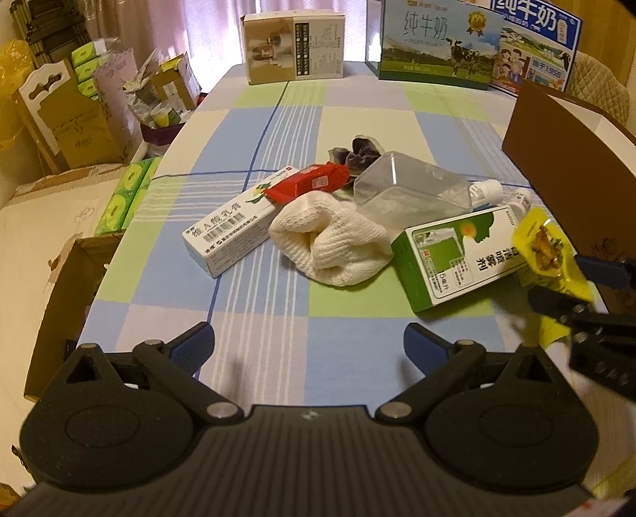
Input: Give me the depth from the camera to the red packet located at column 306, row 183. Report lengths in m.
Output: ~0.221m
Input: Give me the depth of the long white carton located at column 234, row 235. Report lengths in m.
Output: ~0.220m
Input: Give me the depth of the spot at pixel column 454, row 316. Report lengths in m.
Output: ~0.199m
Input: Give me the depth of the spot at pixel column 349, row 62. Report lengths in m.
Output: ~0.569m
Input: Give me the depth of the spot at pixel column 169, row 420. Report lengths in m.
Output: ~0.051m
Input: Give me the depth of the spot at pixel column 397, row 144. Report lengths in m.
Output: ~0.346m
